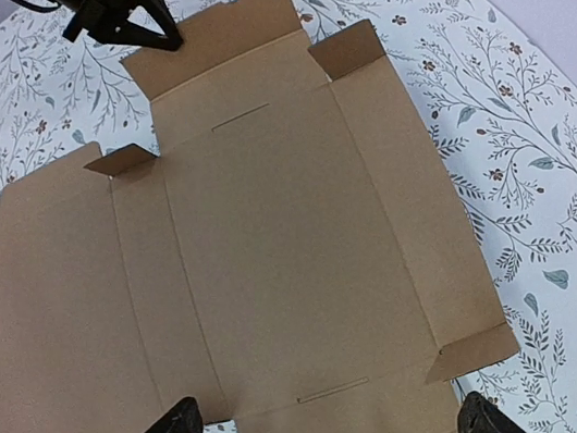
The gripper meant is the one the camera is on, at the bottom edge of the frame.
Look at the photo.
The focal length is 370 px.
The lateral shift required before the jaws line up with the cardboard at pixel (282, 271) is 36 mm to the left.
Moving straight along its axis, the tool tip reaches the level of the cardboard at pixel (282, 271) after 195 mm.
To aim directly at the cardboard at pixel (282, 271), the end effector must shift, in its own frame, down.
